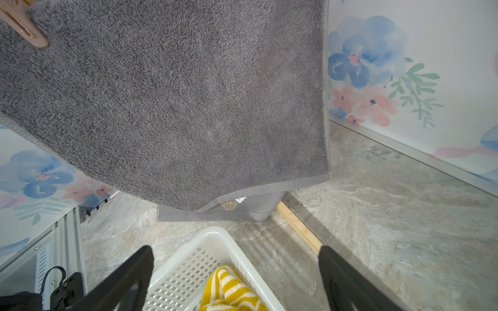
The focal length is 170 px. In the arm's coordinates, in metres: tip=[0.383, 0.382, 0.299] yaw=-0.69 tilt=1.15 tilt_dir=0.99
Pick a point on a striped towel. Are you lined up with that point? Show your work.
Striped towel: pixel (227, 295)
Where the gripper would land, going straight down: (278, 289)
Offset right in the picture ~ -0.074 m
Offset up in the picture ~ -0.009 m
Picture right, in the arm's axes = (cos(yaw), sin(yaw)) = (cos(-0.69), sin(-0.69)) = (0.771, -0.637)
Picture up, in the arm's axes = (-sin(yaw), cos(yaw)) = (0.637, 0.771)
Move = offset right * picture right + offset up * picture up = -0.074 * (0.771, -0.637) + (-0.009) * (0.637, 0.771) = (-0.063, 0.040) m
Target = tip + move = (0.383, 0.382) + (-0.063, 0.040) = (0.320, 0.422) m
Distance to move = sqrt((-0.063)**2 + 0.040**2) = 0.075 m
Lined up (within 0.02 m)? 0.075 >= 0.02, so no
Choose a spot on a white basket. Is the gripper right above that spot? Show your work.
White basket: pixel (179, 281)
Where the gripper would land, going straight down: (278, 289)
Offset right in the picture ~ -0.159 m
Offset up in the picture ~ 0.009 m
Picture right, in the arm's axes = (cos(yaw), sin(yaw)) = (cos(-0.69), sin(-0.69)) = (0.771, -0.637)
Picture up, in the arm's axes = (-sin(yaw), cos(yaw)) = (0.637, 0.771)
Move = offset right * picture right + offset up * picture up = -0.159 * (0.771, -0.637) + 0.009 * (0.637, 0.771) = (-0.117, 0.108) m
Target = tip + move = (0.383, 0.382) + (-0.117, 0.108) = (0.266, 0.490) m
Distance to move = sqrt((-0.117)**2 + 0.108**2) = 0.159 m
Lined up (within 0.02 m)? 0.159 >= 0.02, so no
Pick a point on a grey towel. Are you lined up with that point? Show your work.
Grey towel: pixel (172, 95)
Where the gripper would land, going straight down: (278, 289)
Offset right in the picture ~ -0.091 m
Offset up in the picture ~ 0.178 m
Picture right, in the arm's axes = (cos(yaw), sin(yaw)) = (cos(-0.69), sin(-0.69)) = (0.771, -0.637)
Picture up, in the arm's axes = (-sin(yaw), cos(yaw)) = (0.637, 0.771)
Move = offset right * picture right + offset up * picture up = -0.091 * (0.771, -0.637) + 0.178 * (0.637, 0.771) = (0.043, 0.195) m
Target = tip + move = (0.383, 0.382) + (0.043, 0.195) = (0.426, 0.577) m
Distance to move = sqrt(0.043**2 + 0.195**2) = 0.200 m
Lined up (within 0.02 m)? 0.200 >= 0.02, so no
